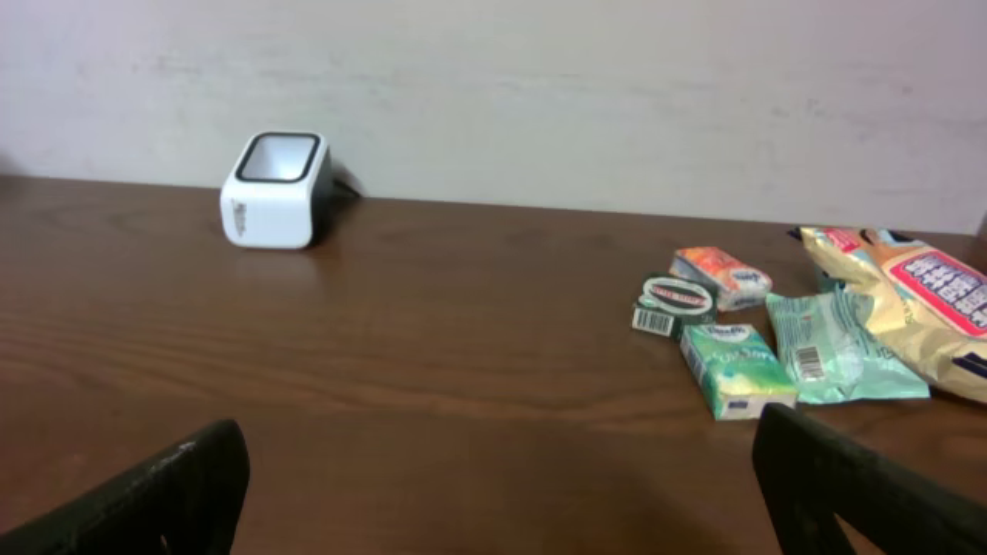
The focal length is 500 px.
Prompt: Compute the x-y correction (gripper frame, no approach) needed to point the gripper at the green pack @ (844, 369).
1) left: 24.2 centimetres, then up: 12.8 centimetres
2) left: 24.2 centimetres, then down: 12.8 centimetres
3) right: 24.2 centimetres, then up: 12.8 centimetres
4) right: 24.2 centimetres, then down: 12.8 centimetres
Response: 4

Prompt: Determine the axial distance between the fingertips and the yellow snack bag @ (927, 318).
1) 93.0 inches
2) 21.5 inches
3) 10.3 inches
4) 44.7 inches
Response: 3

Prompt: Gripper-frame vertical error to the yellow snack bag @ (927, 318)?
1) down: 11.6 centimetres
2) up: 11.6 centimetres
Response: 1

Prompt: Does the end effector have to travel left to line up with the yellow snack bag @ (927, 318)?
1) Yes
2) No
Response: 2

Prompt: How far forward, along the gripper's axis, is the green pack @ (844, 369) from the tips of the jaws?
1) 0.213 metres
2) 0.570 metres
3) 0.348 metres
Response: 1

